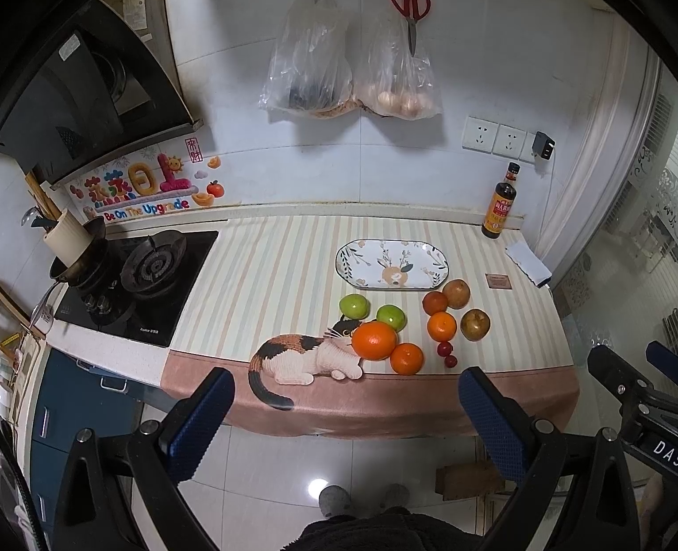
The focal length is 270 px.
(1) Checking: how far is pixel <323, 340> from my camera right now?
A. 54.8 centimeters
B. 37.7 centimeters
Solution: A. 54.8 centimeters
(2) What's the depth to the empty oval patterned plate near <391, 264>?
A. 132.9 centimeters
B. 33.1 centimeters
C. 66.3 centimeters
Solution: C. 66.3 centimeters
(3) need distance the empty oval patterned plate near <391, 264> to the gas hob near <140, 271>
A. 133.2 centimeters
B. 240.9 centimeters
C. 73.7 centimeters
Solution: C. 73.7 centimeters
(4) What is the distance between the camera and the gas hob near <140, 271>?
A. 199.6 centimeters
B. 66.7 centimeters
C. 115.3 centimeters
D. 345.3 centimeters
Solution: B. 66.7 centimeters
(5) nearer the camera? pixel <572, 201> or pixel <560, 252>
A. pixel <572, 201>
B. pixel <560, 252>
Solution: A. pixel <572, 201>
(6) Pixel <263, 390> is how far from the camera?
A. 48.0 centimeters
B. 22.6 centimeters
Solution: A. 48.0 centimeters
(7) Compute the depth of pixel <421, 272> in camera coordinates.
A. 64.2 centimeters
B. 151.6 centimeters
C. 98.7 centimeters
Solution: A. 64.2 centimeters
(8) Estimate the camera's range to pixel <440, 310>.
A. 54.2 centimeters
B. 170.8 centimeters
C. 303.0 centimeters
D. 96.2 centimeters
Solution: A. 54.2 centimeters
